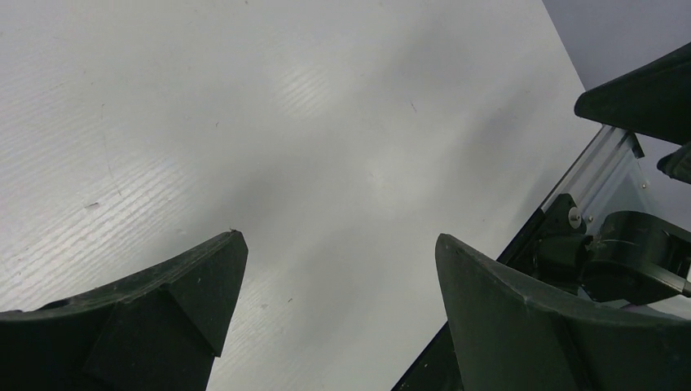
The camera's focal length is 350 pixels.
which farther the point at x=98, y=309 or the point at x=340, y=93: the point at x=340, y=93
closest between the point at x=483, y=51 and the point at x=571, y=86: the point at x=483, y=51
the point at x=245, y=23 depth: 313mm
farther from lens, the point at x=581, y=146 or the point at x=385, y=337: the point at x=581, y=146
the point at x=245, y=23 distance from the point at x=340, y=93: 105mm
